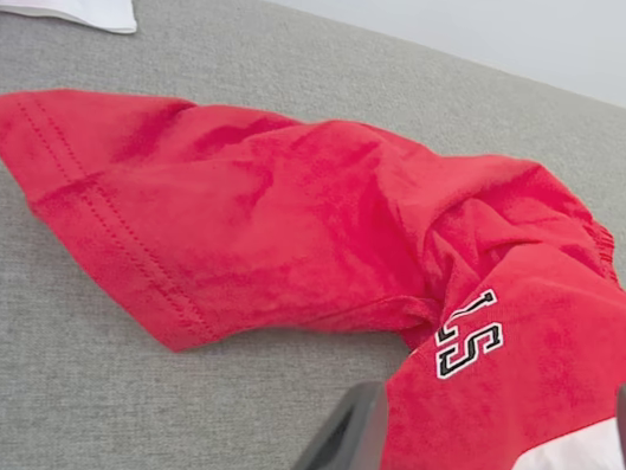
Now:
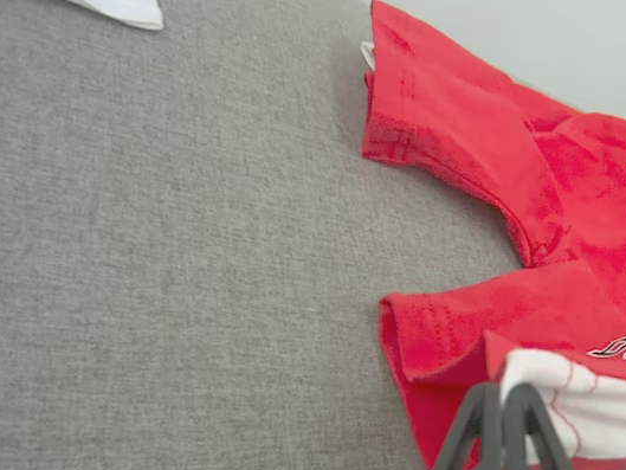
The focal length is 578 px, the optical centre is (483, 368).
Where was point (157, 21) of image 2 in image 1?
[132, 27]
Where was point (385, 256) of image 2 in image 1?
hidden
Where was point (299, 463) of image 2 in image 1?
hidden
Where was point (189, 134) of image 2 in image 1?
[153, 93]
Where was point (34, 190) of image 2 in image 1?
hidden
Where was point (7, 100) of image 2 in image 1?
[25, 77]
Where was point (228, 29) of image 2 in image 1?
[190, 31]
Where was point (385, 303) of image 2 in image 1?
moved
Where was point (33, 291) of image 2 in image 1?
hidden
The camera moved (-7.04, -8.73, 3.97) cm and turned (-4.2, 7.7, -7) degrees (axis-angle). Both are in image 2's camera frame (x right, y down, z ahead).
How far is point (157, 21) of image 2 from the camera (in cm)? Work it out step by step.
In image 1: (132, 27)
Lens distortion: too large to triangulate
Estimated depth ≈ 20.3 cm
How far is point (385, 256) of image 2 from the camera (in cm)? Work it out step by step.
In image 1: hidden, so can't triangulate
Estimated depth ≈ 21.5 cm
